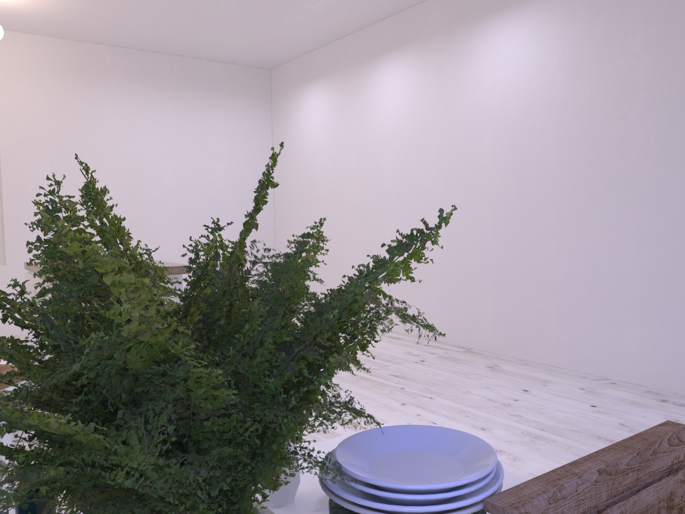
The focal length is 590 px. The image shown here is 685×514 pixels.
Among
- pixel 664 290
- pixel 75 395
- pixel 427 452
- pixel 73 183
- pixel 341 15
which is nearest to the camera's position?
pixel 75 395

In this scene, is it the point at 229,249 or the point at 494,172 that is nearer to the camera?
the point at 494,172

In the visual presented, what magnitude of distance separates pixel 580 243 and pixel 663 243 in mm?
552

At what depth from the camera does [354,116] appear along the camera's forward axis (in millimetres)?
5964

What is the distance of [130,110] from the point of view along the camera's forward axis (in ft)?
20.8

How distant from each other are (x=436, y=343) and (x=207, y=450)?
4725mm

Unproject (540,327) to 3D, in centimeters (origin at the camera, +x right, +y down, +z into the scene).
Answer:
(143, 51, 430)

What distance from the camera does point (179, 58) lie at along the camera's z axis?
6622 mm

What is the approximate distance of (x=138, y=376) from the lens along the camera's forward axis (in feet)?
1.34

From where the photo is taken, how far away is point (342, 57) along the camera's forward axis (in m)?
6.09

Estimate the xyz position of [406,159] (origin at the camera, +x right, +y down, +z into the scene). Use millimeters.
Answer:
(579, -882, 5377)

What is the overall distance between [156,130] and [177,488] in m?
6.57

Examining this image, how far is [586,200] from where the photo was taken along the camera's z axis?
3.95m

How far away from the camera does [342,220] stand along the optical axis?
6.23 m

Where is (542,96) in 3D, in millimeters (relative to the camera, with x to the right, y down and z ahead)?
(1411, -1132, 4192)

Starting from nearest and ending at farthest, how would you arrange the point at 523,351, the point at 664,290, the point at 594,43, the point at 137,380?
the point at 137,380 → the point at 664,290 → the point at 594,43 → the point at 523,351

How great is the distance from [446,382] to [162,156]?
4.25 meters

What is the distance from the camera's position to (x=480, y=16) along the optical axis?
460cm

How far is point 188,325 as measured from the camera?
1.66ft

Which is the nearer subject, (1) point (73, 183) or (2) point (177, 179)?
(1) point (73, 183)

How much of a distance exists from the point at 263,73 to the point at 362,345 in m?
7.17

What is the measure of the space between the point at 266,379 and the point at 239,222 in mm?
6769

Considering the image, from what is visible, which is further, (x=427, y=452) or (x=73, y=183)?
(x=73, y=183)
